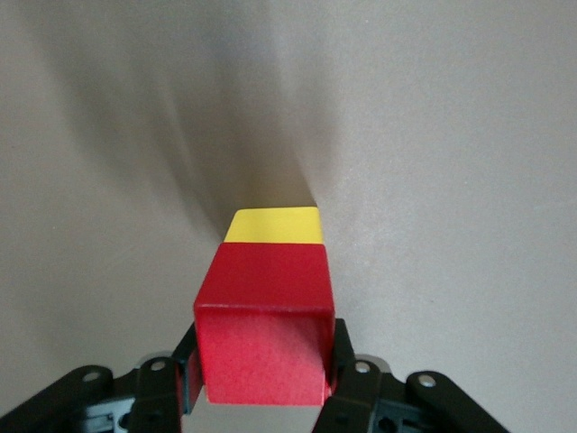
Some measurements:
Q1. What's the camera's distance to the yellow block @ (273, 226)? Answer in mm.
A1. About 176 mm.

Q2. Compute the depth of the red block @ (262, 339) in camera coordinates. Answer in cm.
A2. About 12.3 cm.

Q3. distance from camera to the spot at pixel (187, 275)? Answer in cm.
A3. About 22.2 cm.

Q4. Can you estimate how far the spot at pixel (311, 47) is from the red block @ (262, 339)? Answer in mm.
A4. About 136 mm.

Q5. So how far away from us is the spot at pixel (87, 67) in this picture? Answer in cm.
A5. About 17.5 cm.

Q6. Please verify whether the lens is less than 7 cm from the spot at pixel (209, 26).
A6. Nope.

